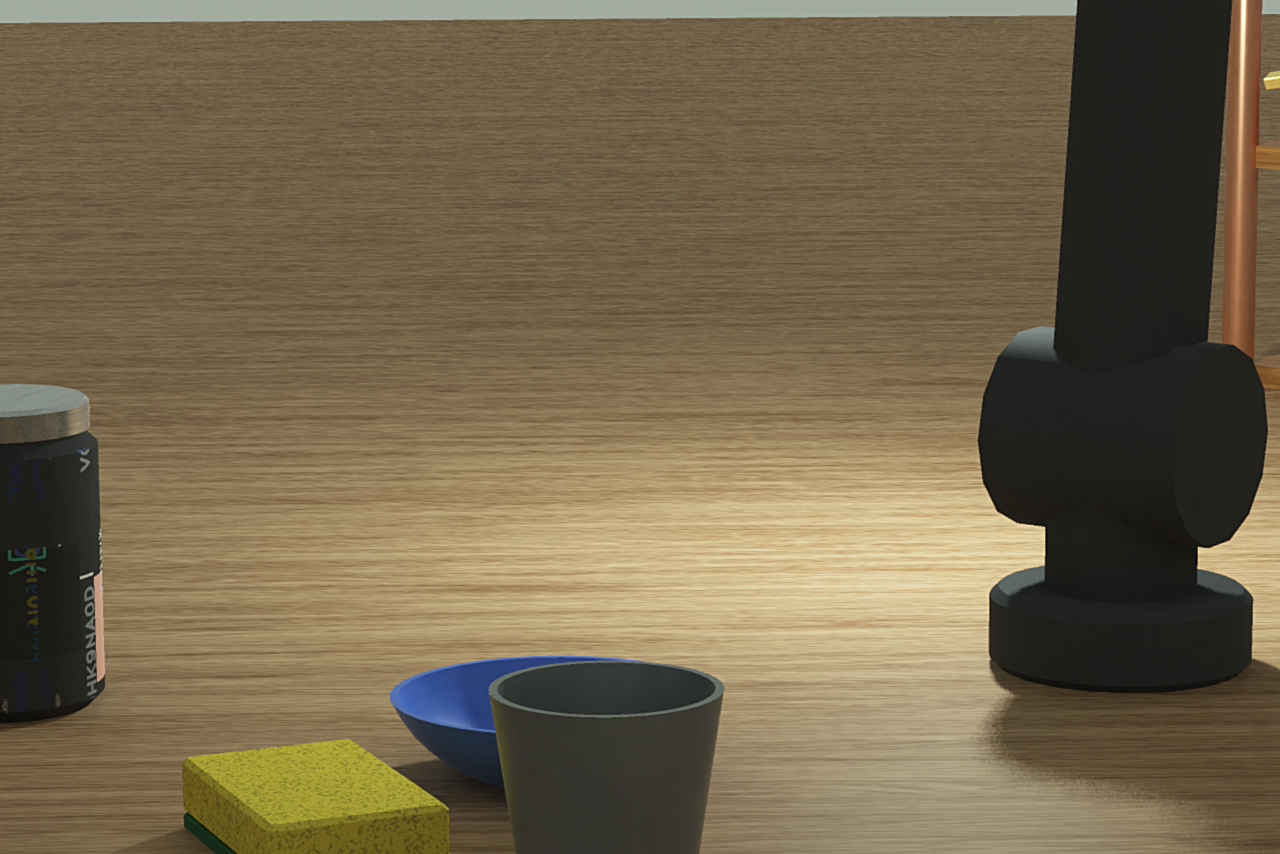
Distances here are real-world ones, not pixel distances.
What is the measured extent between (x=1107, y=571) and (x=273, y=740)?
1.208 ft

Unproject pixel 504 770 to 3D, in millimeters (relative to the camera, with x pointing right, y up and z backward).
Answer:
(-46, -117, -1303)

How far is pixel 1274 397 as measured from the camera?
2.385m

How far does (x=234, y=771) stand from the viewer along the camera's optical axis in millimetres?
1412

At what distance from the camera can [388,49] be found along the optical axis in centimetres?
524.9

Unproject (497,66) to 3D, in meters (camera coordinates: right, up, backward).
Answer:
(-0.185, 0.467, -4.953)

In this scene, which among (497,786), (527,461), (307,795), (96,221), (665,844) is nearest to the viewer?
(665,844)

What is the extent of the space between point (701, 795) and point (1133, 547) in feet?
1.317

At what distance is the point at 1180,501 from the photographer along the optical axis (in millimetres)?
1619

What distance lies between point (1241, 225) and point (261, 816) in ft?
3.947

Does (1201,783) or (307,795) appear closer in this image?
(307,795)

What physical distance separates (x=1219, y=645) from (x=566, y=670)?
1.333 ft

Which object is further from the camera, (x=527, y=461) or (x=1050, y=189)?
(x=1050, y=189)

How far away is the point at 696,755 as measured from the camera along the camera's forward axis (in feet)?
4.235

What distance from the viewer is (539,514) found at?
6.654 ft

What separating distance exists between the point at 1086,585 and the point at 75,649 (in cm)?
43.4

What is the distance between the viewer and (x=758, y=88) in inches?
181.42

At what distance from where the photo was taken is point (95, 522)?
1608mm

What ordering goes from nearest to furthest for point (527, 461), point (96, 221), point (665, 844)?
point (665, 844) → point (527, 461) → point (96, 221)

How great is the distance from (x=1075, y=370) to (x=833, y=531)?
35.3cm

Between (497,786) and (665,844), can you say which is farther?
(497,786)

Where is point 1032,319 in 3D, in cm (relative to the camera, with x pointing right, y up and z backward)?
(27.9, 7.6, -271.8)

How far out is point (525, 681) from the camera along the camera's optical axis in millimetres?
1333
